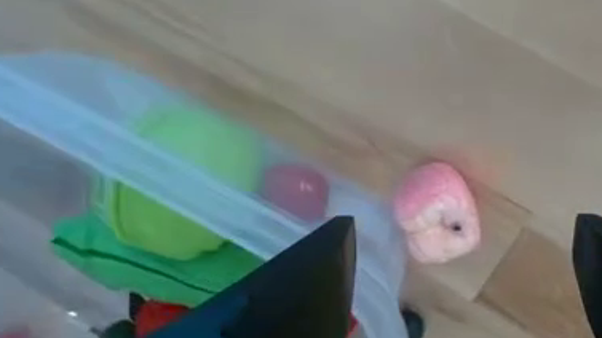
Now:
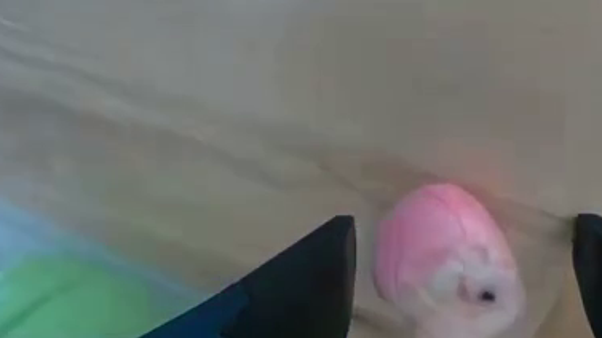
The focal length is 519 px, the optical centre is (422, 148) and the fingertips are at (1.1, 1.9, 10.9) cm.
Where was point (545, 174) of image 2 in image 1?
[508, 170]
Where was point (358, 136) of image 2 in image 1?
[392, 122]
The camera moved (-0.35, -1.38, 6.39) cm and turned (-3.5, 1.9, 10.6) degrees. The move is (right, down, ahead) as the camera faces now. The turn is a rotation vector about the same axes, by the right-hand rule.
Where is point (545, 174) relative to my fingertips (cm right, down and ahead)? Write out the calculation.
Match in image 1: (508, 170)
Lens distortion: small
Corrected for the turn = (508, 170) rotated by (3.5, -1.9, -10.6) degrees = (490, 124)
Disparity in x = 490 - 545 = -55 px
Pixels from centre = 490 - 422 = 68 px
Depth = (focal length * move right - pixels from centre * move ahead) / disparity = (519 * (-0.35) - 68 * 6.39) / (-55) = (-181.65 - 434.52) / (-55) = -616.17 / (-55) = 11.2 cm
Right of the camera = (x - centre x) * depth / focal length = (545 - 422) * 11.2 / 519 = 2.7 cm
Down from the camera = (y - centre y) * depth / focal length = (174 - 148) * 11.2 / 519 = 0.6 cm
Offset = (right, down, depth) - fingertips = (2.7, 0.6, 11.2) - (1.1, 1.9, 10.9) = (1.6, -1.3, 0.3) cm
Would closing now pinch that exact spot? maybe
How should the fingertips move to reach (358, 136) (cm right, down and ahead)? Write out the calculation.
Match in image 1: (392, 122)
Lens distortion: small
Corrected for the turn = (392, 122) rotated by (3.5, -1.9, -10.6) degrees = (367, 98)
Disparity in y = 98 - 136 = -38 px
Pixels from centre = 98 - 148 = -50 px
Depth = (focal length * move down - pixels from centre * move ahead) / disparity = (519 * (-1.38) - (-50) * 6.39) / (-38) = (-716.22 - (-319.5)) / (-38) = -396.72 / (-38) = 10.4 cm
Right of the camera = (x - centre x) * depth / focal length = (358 - 422) * 10.4 / 519 = -1.3 cm
Down from the camera = (y - centre y) * depth / focal length = (136 - 148) * 10.4 / 519 = -0.2 cm
Offset = (right, down, depth) - fingertips = (-1.3, -0.2, 10.4) - (1.1, 1.9, 10.9) = (-2.4, -2.1, -0.5) cm
Would closing now pinch that exact spot? no
